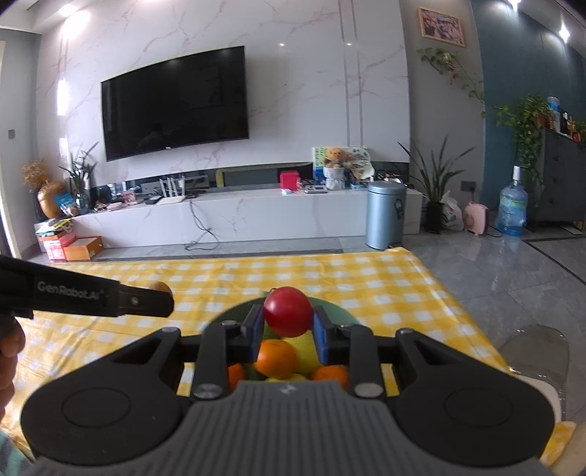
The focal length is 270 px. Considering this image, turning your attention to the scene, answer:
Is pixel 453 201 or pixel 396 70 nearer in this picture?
pixel 396 70

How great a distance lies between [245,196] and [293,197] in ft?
1.105

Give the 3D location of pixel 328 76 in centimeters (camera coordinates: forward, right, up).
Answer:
(169.1, 28.1, 122.7)

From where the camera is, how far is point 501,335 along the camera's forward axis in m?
0.830

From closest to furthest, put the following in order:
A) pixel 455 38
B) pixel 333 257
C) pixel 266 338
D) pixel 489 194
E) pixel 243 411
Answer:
1. pixel 243 411
2. pixel 266 338
3. pixel 333 257
4. pixel 455 38
5. pixel 489 194

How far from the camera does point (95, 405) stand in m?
0.042

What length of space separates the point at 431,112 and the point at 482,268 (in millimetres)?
1274

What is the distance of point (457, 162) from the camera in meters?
1.919

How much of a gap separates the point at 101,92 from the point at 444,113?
2795 millimetres

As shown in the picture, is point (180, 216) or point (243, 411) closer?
point (243, 411)

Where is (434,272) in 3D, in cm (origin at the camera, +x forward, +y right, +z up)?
(136.9, 80.2, -14.1)

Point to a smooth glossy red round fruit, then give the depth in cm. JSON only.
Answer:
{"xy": [288, 311], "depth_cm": 13.7}

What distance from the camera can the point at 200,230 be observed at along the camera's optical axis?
1.870 metres

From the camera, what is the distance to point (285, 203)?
1.815m

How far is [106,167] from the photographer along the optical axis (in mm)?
1925

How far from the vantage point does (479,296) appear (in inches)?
43.76

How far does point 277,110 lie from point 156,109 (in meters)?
0.898

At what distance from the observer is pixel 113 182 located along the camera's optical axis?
1.984m
